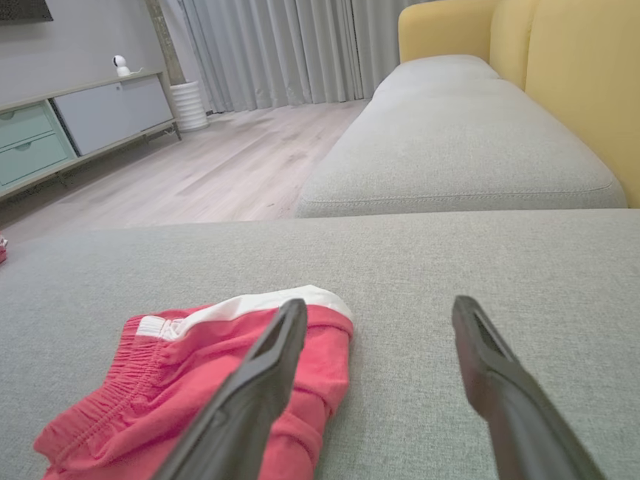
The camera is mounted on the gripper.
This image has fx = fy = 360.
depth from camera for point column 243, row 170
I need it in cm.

~211.7 centimetres

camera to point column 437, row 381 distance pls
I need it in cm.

~20.5 centimetres

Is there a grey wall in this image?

Yes

